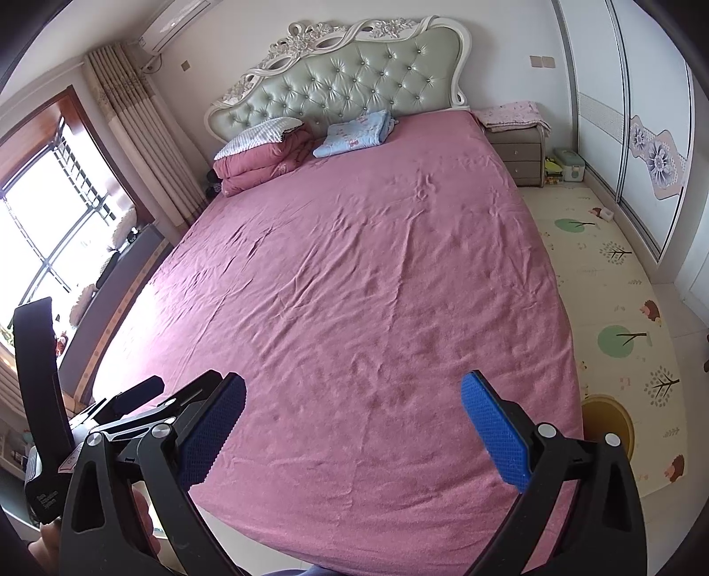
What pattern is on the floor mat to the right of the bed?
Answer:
The cream mat is printed with trees and small brown hedgehog-like figures.
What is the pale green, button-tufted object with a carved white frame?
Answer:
A bed headboard
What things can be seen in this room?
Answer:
There is a bed, a nightstand, a wardrobe, a curtain, a window, folded bedding, a floor mat, an air conditioner and a gripper.
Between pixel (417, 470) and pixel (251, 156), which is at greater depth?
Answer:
Of pixel (417, 470) and pixel (251, 156), the one with the larger depth is pixel (251, 156).
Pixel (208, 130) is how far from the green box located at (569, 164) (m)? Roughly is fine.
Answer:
The real-world distance between the green box located at (569, 164) and pixel (208, 130) is approximately 2.9 metres.
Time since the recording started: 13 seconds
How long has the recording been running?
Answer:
13 seconds
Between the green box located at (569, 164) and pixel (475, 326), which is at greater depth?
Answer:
Of the green box located at (569, 164) and pixel (475, 326), the more remote from the camera is the green box located at (569, 164).
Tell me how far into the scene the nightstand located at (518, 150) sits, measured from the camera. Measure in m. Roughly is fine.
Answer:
The depth at the nightstand located at (518, 150) is 1.3 metres.
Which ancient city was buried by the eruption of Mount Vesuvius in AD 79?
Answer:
Pompeii was buried by the eruption of Mount Vesuvius in AD 79.
